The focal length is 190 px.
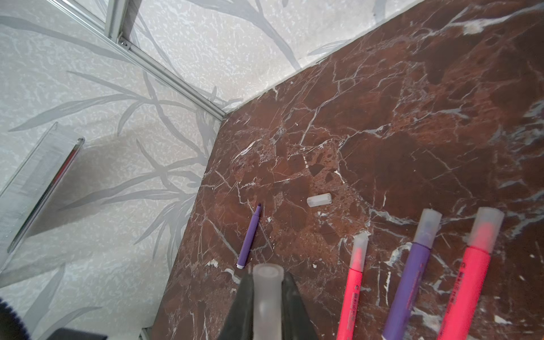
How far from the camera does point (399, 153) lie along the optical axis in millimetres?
255

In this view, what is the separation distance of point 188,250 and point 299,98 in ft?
1.63

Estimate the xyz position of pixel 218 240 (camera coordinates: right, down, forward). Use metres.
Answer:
(-0.113, 0.160, 0.471)

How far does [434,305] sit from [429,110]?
212 millimetres

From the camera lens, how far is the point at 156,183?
63.8cm

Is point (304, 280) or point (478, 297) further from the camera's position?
point (304, 280)

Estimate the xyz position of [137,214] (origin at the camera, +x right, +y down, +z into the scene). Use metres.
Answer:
(-0.397, 0.124, 0.598)

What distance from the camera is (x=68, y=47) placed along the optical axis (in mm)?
520

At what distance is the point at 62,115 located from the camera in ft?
1.65

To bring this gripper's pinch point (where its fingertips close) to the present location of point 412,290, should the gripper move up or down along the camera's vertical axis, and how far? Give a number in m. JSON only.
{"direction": "down", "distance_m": 0.060}

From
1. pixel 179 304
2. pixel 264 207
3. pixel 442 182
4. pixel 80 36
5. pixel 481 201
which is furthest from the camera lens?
pixel 80 36

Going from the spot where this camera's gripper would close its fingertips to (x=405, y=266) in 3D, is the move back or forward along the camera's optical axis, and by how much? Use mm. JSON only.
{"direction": "forward", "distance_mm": 108}

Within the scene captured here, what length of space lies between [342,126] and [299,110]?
0.425ft

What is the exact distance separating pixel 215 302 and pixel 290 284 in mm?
395

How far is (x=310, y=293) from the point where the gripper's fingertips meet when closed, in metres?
0.22

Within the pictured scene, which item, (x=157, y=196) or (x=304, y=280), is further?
(x=157, y=196)

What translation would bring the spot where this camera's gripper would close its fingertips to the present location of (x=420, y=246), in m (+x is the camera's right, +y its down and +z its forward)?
(0.160, 0.022, 0.101)

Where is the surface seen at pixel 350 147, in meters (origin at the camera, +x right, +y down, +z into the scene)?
(0.139, -0.037, 0.310)

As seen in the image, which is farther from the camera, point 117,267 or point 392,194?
point 117,267

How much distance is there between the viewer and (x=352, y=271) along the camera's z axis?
229 mm

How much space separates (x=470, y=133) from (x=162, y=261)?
0.77 metres

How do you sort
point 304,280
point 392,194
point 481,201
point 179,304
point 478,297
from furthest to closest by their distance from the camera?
point 179,304
point 304,280
point 392,194
point 481,201
point 478,297

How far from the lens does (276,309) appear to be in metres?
0.08

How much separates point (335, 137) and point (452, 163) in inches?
6.27

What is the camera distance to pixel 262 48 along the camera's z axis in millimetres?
513

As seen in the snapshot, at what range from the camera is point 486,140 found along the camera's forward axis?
0.656ft

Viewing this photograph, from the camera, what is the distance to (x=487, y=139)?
0.656 ft
